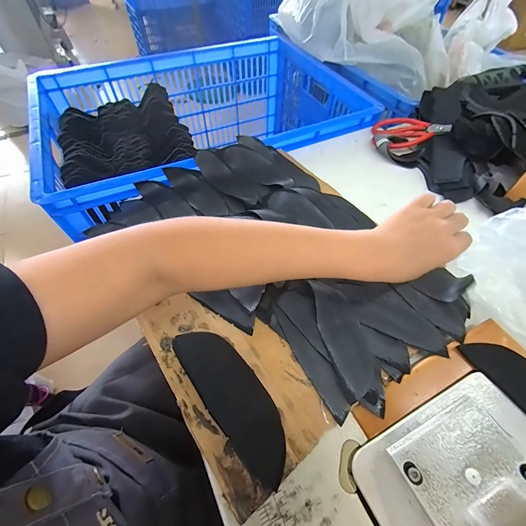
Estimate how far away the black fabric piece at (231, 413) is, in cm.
28.0
